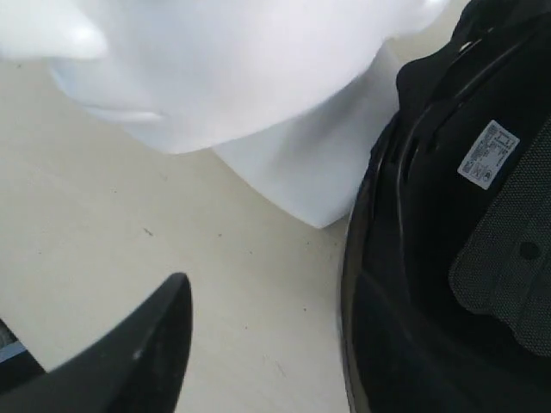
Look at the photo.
### How far across, left or right, is the black helmet near [446, 283] from the jaws? Roughly is fine. Spell it out.
right: eleven centimetres

### Looking down the gripper's axis, how far ahead of the tips is the black helmet near [446, 283]? Roughly is fine. Spell it out.
thirteen centimetres

